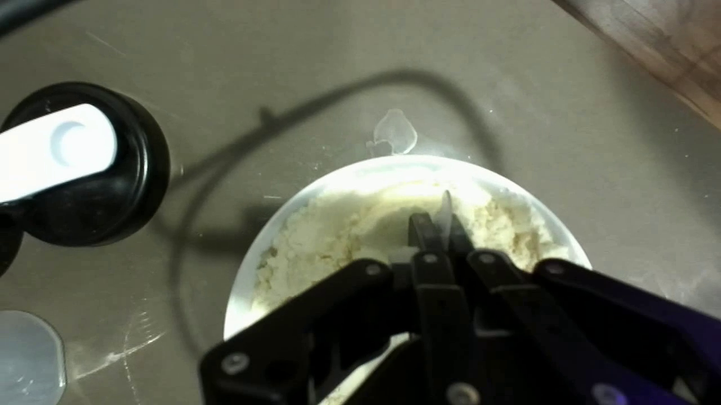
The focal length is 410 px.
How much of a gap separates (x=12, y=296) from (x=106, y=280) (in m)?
0.061

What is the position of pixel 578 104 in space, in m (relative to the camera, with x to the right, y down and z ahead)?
(0.126, -0.058, 0.241)

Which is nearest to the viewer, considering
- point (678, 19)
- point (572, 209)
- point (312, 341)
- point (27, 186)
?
point (312, 341)

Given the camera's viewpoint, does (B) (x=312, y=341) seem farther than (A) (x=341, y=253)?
No

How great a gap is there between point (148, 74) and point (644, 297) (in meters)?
0.273

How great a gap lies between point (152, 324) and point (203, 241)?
60 mm

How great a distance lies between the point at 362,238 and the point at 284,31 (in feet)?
0.474

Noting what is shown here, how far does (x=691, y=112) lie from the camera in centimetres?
23.8

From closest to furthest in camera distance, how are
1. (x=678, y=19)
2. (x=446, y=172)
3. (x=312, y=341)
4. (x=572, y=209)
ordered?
(x=312, y=341)
(x=446, y=172)
(x=572, y=209)
(x=678, y=19)

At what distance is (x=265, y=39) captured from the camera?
0.251 meters

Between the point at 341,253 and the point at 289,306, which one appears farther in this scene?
the point at 341,253

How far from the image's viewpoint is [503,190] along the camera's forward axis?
0.178 meters

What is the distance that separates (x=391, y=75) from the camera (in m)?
0.247

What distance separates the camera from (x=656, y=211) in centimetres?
23.9

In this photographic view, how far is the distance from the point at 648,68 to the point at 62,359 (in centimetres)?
139.8

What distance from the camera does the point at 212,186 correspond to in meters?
0.252

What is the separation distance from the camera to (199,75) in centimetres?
25.3

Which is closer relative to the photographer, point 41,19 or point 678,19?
point 41,19

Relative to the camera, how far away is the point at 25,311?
0.255m

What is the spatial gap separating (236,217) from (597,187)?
0.214m

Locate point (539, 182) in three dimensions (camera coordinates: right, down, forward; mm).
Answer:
(104, -12, 242)

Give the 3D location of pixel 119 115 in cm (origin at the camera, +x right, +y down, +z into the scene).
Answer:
(-13.6, -4.9, 23.1)

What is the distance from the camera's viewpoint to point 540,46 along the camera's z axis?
0.796 ft
